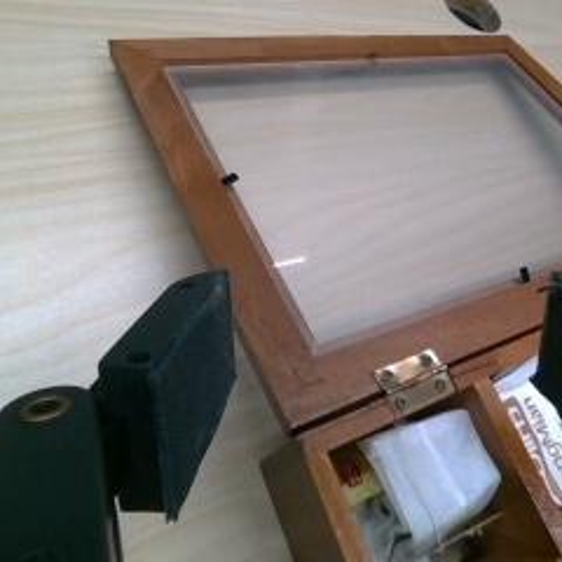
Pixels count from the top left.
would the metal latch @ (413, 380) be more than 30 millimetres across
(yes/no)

no

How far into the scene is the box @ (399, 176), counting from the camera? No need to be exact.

270 millimetres

